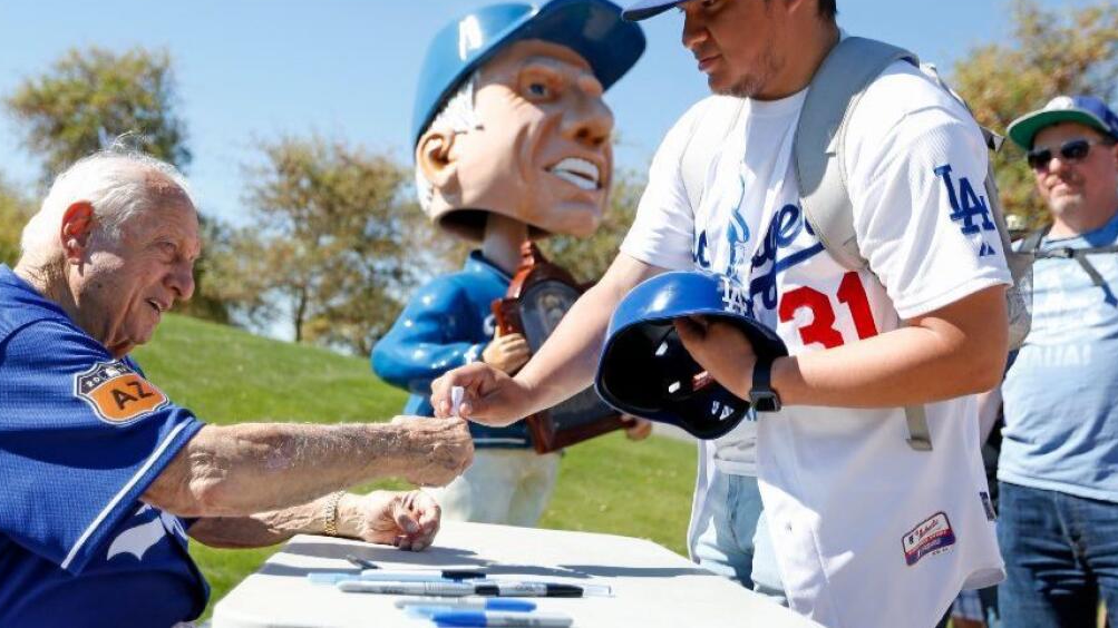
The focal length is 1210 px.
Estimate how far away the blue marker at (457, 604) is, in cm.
166.0
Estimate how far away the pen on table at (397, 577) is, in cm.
187.5
